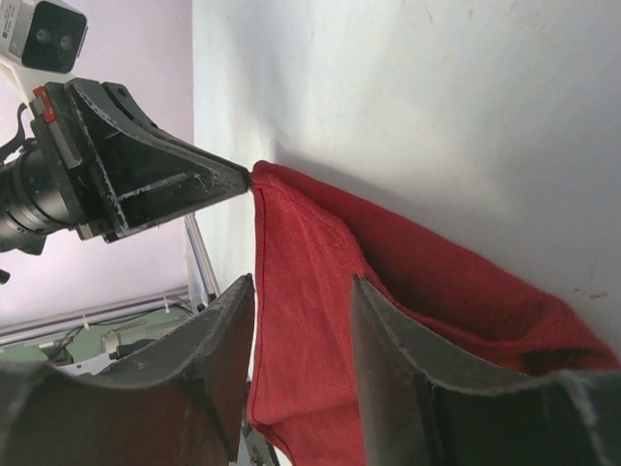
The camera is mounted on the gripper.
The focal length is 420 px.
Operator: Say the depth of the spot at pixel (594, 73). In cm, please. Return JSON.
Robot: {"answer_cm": 9.8}
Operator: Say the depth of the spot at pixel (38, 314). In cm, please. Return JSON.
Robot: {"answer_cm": 82.2}
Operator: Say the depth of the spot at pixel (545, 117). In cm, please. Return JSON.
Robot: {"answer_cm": 11.1}
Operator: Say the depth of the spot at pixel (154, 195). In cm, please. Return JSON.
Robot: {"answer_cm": 26.8}
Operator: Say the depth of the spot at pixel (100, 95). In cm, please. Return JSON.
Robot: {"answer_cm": 26.1}
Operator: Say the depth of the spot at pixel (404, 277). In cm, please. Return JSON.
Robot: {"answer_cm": 16.9}
